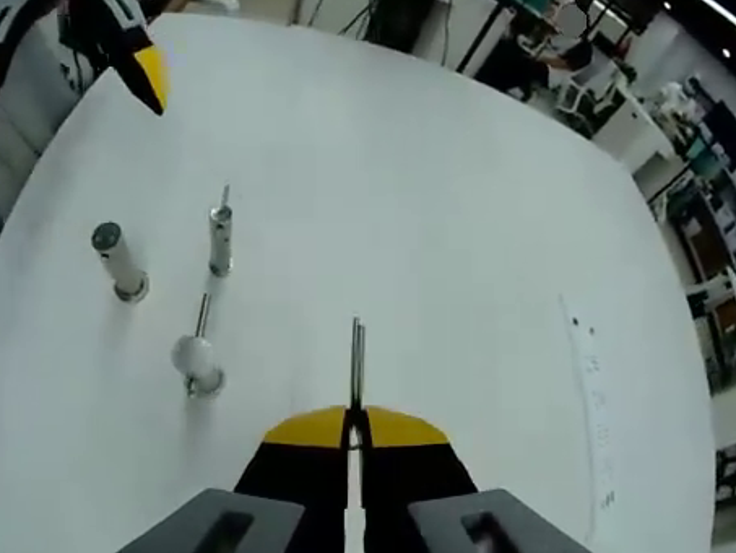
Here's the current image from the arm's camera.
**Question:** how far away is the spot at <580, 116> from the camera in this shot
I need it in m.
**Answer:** Roughly 2.455 metres

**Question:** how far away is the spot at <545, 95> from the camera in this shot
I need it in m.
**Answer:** Roughly 1.910 metres

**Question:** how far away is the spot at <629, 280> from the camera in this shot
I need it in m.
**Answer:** Roughly 0.457 metres

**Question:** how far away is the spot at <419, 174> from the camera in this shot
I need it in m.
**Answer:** Roughly 0.358 metres

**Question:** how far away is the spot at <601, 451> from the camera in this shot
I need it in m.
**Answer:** Roughly 0.282 metres

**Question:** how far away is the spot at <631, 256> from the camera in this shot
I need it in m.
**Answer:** Roughly 0.502 metres

